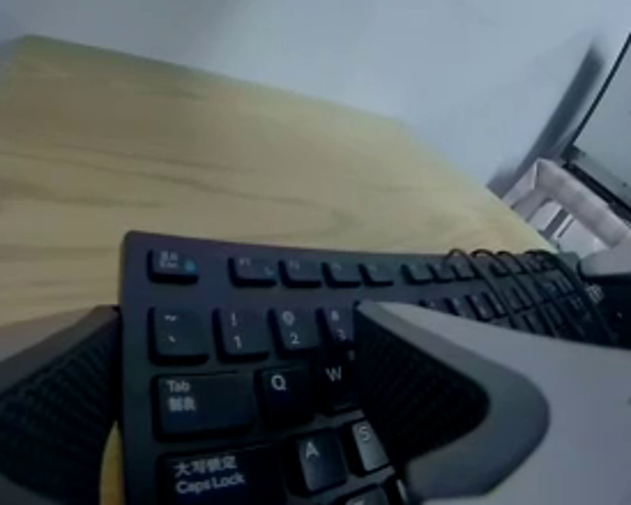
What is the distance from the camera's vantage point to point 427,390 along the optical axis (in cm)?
9.2

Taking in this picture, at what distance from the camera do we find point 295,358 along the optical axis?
4.83 inches

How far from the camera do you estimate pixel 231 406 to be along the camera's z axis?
10.8cm

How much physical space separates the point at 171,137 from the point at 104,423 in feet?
0.664

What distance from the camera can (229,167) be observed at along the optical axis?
24.7 cm

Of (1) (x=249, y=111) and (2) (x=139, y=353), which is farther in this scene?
(1) (x=249, y=111)

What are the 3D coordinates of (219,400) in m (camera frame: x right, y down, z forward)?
(-0.028, 0.047, 0.107)

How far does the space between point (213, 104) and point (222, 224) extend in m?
0.170

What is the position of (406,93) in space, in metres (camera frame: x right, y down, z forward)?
(0.174, -0.276, 0.586)

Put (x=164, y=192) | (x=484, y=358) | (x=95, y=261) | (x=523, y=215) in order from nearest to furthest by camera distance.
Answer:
1. (x=484, y=358)
2. (x=95, y=261)
3. (x=164, y=192)
4. (x=523, y=215)

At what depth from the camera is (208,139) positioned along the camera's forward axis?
10.14 inches

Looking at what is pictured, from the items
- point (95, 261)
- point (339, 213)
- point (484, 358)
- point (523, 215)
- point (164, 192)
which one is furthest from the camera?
point (523, 215)

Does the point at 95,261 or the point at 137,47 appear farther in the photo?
the point at 137,47

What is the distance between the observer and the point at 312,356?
125 mm

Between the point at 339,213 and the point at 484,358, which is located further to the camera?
the point at 339,213

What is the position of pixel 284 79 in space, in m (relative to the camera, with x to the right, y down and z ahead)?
(-0.037, -0.232, 0.431)

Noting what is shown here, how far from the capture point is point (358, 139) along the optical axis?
424 millimetres

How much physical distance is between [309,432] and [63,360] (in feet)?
0.257

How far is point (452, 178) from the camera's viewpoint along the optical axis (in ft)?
1.599

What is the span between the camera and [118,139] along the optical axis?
20.2 cm

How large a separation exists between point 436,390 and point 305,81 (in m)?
0.457

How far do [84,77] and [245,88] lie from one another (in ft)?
0.645

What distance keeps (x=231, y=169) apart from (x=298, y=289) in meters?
0.148
